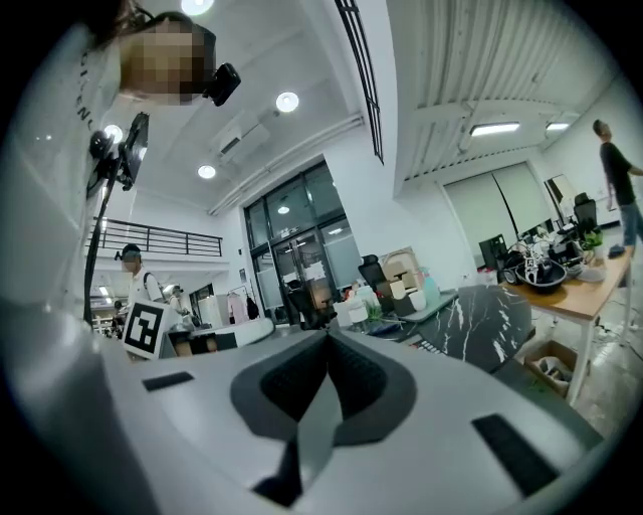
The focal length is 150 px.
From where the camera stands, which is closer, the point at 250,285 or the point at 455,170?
the point at 455,170

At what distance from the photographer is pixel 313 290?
4.005 meters

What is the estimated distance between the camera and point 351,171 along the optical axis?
3.561 metres

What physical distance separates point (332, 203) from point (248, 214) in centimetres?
315.5

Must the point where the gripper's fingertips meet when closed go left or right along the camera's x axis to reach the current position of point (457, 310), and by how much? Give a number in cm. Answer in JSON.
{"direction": "right", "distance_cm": 53.5}

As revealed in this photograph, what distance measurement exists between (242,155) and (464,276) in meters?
6.377

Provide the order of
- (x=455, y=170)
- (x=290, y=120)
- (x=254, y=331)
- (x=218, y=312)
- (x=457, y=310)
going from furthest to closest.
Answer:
(x=218, y=312) → (x=290, y=120) → (x=455, y=170) → (x=457, y=310) → (x=254, y=331)

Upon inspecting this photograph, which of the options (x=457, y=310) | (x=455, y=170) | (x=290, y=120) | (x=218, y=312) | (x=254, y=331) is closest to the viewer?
(x=254, y=331)

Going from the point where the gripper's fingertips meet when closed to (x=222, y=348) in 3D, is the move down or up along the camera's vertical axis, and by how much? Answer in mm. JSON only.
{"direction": "down", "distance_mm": 48}

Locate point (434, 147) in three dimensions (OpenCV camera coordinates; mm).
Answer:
(1939, -1990, 2067)

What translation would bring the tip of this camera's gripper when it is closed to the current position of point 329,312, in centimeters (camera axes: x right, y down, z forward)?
(2.6, 90.2, 240.8)

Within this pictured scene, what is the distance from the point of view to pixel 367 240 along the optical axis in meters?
3.389

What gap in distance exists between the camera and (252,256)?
4.770 m

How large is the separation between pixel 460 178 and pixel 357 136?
2.881 meters

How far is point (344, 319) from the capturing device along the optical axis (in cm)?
295.9

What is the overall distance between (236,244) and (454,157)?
6.531 metres

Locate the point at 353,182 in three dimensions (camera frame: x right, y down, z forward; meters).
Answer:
(0.630, -1.851, 3.546)

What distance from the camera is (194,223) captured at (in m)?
3.996

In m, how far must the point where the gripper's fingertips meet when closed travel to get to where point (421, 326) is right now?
0.590

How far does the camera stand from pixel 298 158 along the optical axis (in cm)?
405.1

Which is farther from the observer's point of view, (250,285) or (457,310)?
(250,285)

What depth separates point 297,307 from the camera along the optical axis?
2.330 m

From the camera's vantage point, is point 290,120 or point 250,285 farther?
point 250,285

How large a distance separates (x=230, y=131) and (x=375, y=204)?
13.358ft

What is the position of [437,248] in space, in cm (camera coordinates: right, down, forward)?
(234.7, -16.5, 284.4)

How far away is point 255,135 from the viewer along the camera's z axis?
3.153m

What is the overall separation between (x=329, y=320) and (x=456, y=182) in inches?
165.23
